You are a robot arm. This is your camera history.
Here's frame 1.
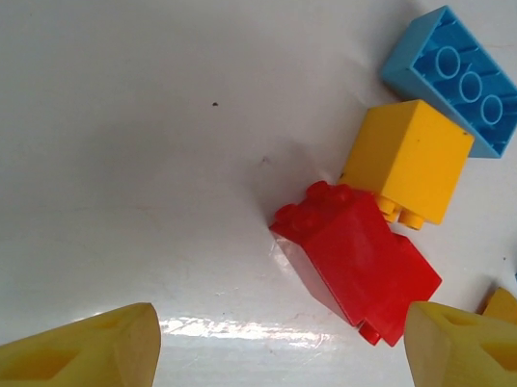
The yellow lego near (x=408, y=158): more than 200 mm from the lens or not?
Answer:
No.
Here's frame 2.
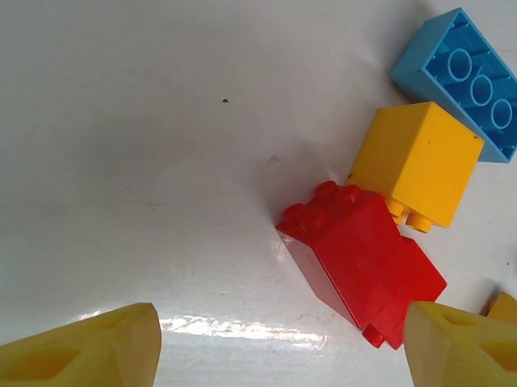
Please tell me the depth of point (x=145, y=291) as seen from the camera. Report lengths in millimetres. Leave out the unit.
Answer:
138
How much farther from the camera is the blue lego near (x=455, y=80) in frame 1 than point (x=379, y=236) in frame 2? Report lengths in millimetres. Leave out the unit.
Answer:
21
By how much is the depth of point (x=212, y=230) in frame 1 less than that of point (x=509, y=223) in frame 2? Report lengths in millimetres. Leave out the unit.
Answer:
53
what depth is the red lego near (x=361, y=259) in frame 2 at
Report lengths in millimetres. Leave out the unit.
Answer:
130
